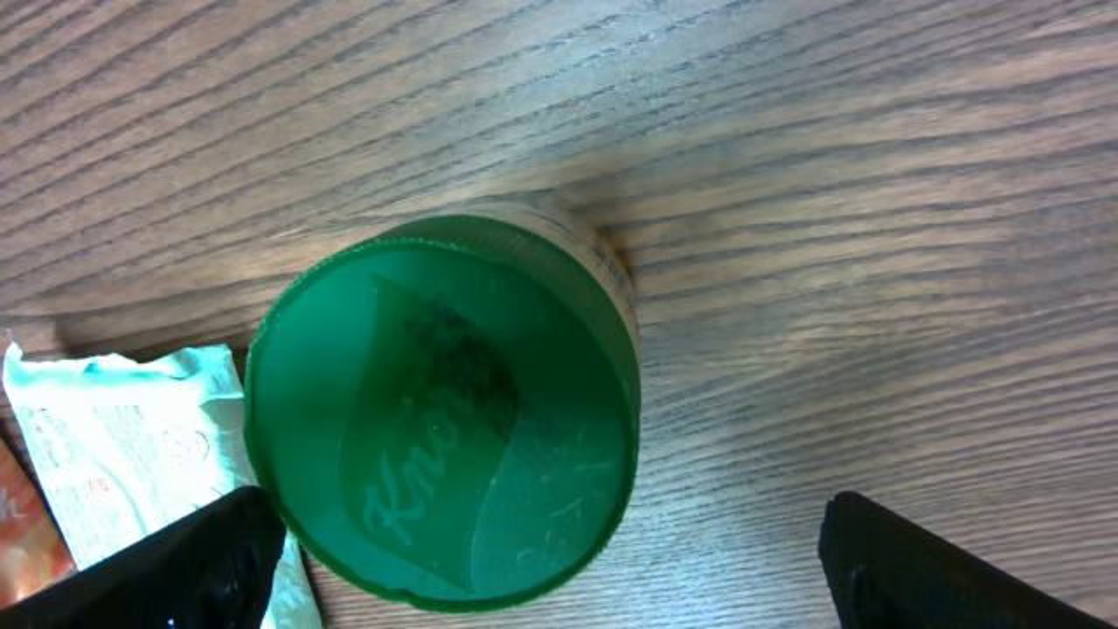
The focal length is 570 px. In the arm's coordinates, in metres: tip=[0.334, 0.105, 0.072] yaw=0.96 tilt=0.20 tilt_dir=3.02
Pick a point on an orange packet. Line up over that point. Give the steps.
Orange packet: at (37, 561)
Where the gripper would land: (553, 519)
Gap right in the image ≈ -0.192 m
Gap up in the image ≈ -0.081 m
Image right, in the arm's axes = (cos(yaw), sin(yaw)) = (cos(0.96), sin(0.96)) = (0.574, 0.819)
Image up, in the arm's axes = (-sin(yaw), cos(yaw)) = (-0.819, 0.574)
Move = gap right · image right + gap up · image up = -0.192 · (0.574, 0.819) + (-0.081) · (-0.819, 0.574) = (-0.044, -0.204) m
Goal = tip + move = (0.334, 0.105) + (-0.044, -0.204) = (0.290, -0.099) m
Distance to move = √((-0.044)² + (-0.204)²) = 0.209 m
Lined up before the move (within 0.02 m)? 0.209 ≥ 0.02, so no
